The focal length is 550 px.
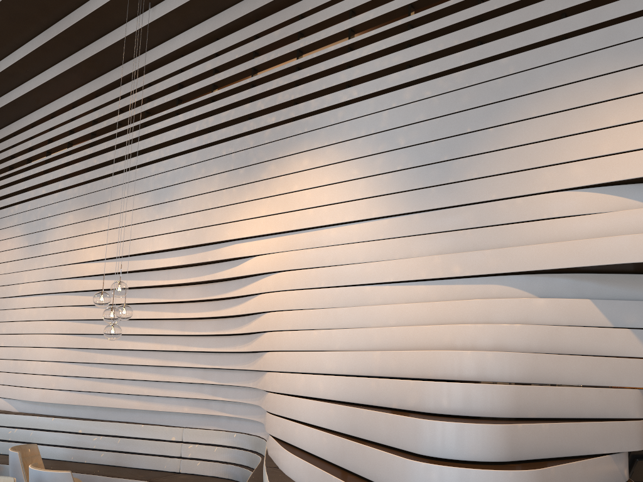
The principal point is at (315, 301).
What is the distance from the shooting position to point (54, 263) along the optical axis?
24.3ft

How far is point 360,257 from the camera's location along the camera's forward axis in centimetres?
449

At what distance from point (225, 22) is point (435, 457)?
5085 millimetres

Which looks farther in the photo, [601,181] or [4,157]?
[4,157]

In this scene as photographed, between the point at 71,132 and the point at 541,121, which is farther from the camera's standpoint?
the point at 71,132

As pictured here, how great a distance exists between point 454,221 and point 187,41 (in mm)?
4027

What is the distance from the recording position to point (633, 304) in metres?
3.40

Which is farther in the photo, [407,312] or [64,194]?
[64,194]

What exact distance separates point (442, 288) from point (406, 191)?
0.86m

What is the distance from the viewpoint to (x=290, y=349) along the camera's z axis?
15.5 feet

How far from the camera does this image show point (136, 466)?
6686mm

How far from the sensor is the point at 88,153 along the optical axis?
285 inches

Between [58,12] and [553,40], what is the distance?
5725 millimetres

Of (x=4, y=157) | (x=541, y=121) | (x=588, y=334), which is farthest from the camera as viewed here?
(x=4, y=157)

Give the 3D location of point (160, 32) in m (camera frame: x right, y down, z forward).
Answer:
(-1.77, -3.07, 6.33)

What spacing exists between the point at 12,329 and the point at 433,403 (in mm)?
6939

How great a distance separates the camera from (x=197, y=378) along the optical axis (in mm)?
6383

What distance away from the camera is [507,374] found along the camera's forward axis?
3.09m

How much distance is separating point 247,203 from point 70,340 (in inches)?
133

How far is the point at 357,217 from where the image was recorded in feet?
14.9

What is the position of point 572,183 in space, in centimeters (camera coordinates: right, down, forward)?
(167, -76, 357)

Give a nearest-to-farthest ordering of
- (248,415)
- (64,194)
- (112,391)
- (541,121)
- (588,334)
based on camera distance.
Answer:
(588,334)
(541,121)
(248,415)
(112,391)
(64,194)

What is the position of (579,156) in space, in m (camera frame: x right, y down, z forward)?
(1.70, -0.93, 3.57)
